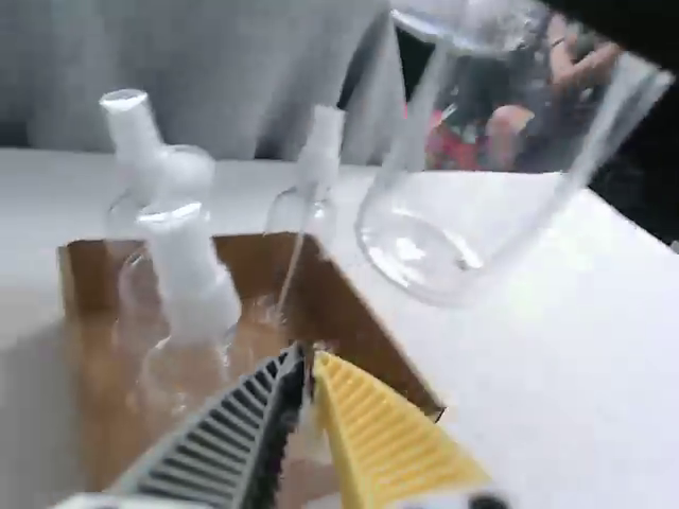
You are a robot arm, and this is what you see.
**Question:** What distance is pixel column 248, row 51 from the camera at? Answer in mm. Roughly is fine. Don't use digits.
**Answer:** Four hundred thirty-six millimetres

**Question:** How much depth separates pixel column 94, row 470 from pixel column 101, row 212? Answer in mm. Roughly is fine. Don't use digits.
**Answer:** Two hundred millimetres

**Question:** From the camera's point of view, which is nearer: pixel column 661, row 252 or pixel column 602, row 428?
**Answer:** Pixel column 602, row 428

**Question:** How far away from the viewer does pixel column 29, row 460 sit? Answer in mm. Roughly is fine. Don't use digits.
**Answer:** Two hundred seventeen millimetres

